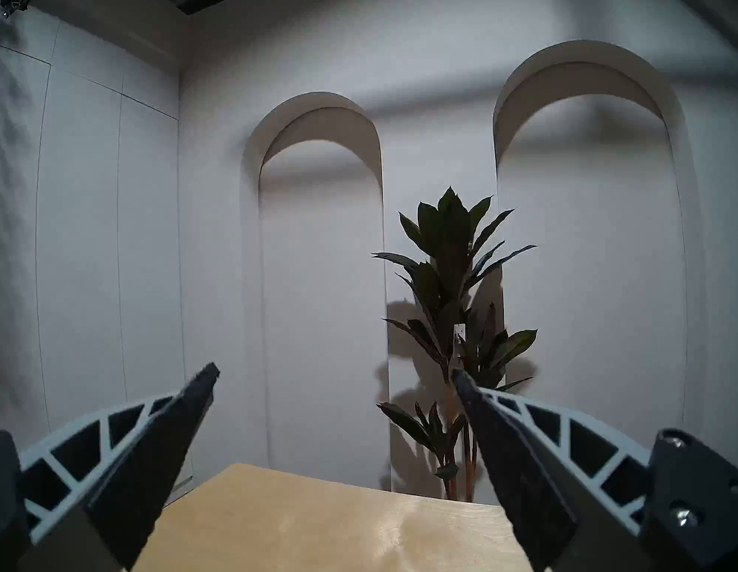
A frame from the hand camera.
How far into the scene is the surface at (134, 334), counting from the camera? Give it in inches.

about 65.8 inches

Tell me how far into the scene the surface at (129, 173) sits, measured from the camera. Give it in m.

about 1.656 metres

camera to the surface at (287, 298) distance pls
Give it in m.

about 1.993 metres

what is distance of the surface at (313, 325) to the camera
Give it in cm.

about 194.0 centimetres

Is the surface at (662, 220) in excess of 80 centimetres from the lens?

yes

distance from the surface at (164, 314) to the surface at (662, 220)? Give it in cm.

about 245.5 centimetres

